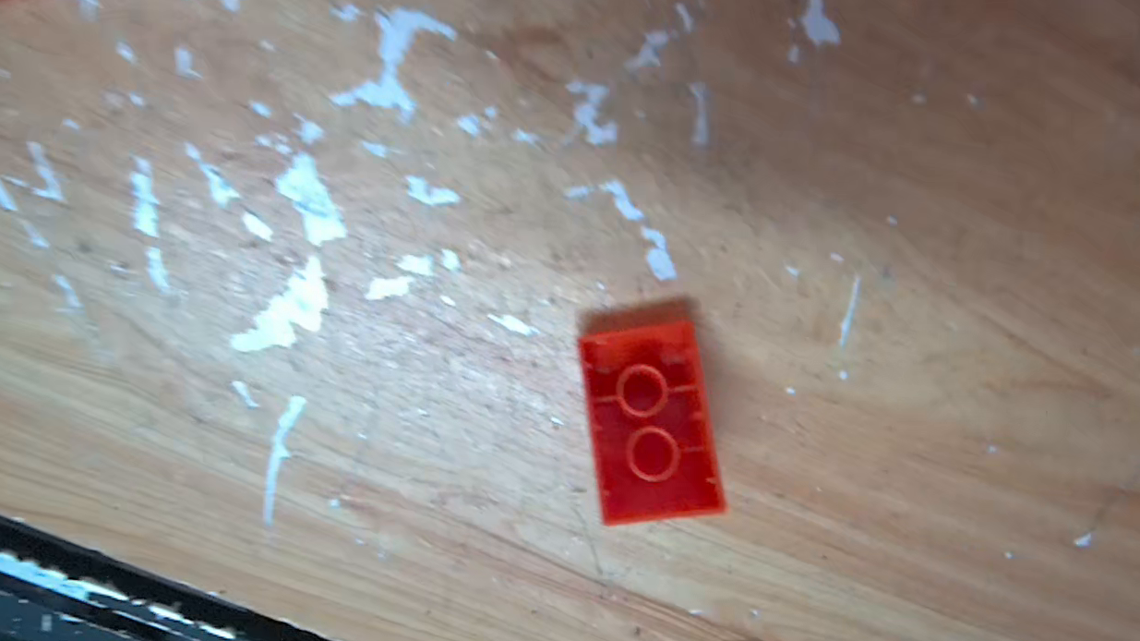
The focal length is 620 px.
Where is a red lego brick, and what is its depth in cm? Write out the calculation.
Position in the image: (639, 366)
Opposite edges: (591, 433), (707, 415)
Span in pixels = sqrt((707 - 591)**2 + (433 - 415)**2) = 117 px
Physical span ~ 3.2 cm
Depth = focal length * physical span / span in pixels = 620 * 3.2 / 117 = 17.0 cm
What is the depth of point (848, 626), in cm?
21.7
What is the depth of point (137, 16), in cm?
16.1
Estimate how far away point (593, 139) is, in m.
0.165
